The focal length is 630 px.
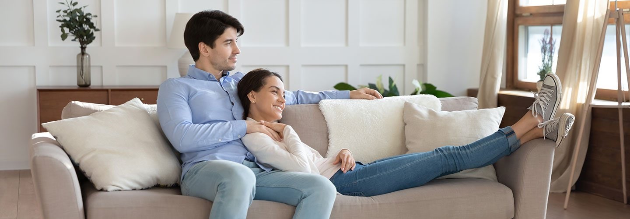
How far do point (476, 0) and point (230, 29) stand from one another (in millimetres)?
3130

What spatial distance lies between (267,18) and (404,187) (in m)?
2.79

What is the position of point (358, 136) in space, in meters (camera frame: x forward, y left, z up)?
(2.85, -0.20, -0.12)

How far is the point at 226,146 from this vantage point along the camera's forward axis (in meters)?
2.47

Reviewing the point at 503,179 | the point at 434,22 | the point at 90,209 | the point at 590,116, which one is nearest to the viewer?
the point at 90,209

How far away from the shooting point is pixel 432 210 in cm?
242

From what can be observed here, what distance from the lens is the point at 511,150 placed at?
2.53 meters

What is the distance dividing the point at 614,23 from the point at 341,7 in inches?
81.0

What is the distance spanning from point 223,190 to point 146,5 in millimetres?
3021

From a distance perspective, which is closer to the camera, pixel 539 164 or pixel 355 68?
pixel 539 164

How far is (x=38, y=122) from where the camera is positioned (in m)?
4.41

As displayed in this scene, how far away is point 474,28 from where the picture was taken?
525 centimetres

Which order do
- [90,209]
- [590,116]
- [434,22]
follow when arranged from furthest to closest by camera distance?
[434,22] → [590,116] → [90,209]

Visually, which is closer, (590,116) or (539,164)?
(539,164)

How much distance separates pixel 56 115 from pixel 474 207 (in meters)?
3.12

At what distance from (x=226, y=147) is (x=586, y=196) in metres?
2.51

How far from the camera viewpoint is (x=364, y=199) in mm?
2375

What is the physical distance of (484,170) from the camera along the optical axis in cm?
268

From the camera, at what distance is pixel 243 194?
2.12m

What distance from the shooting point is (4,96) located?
4.68 meters

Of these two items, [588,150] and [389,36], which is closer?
[588,150]

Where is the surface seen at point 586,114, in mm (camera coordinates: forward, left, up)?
(3695, -1596, -30)

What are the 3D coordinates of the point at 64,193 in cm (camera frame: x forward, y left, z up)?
(213, 85, -29)
